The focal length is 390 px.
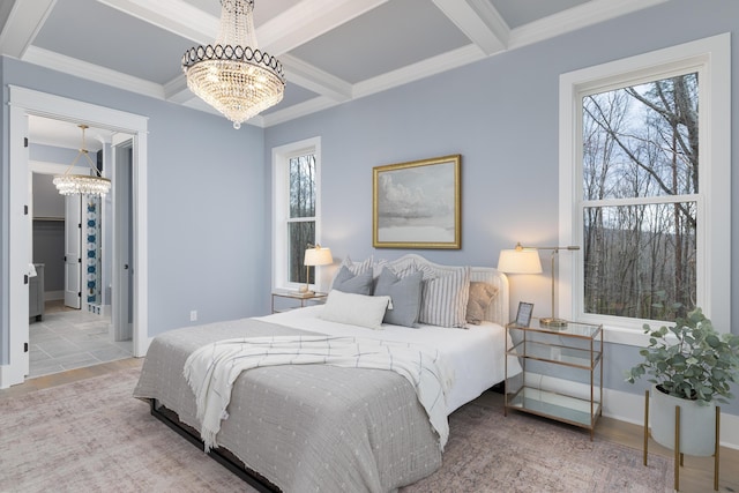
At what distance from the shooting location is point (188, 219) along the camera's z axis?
15.0 ft

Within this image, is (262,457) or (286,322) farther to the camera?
(286,322)

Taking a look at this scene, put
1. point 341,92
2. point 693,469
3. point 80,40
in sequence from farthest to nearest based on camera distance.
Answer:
point 341,92 → point 80,40 → point 693,469

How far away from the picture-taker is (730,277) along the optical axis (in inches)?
92.5

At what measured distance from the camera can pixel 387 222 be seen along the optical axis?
4.02 metres

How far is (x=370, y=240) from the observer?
4215 mm

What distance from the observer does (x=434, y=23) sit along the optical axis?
3008mm

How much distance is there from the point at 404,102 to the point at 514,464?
318cm

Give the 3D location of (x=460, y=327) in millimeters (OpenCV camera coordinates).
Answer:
(681, 607, 2945)

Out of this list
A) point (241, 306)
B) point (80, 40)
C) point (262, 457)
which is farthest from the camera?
point (241, 306)

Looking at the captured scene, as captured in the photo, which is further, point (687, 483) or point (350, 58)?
point (350, 58)

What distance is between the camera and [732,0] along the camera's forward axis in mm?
2344

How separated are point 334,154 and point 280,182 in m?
1.09

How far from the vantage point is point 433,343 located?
2.50 meters

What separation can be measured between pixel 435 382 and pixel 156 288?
3451 mm

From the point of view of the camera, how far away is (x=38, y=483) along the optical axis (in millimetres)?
2006

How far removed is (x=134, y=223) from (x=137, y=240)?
195 millimetres

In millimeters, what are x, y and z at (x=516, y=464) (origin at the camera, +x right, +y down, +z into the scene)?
(822, 1219, 2189)

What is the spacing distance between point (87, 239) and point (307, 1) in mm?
6258

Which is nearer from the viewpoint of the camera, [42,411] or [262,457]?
[262,457]

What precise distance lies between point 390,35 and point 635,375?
2931 mm

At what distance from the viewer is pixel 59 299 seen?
797 cm

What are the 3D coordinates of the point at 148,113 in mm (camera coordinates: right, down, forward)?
(-2368, -1422, 4199)
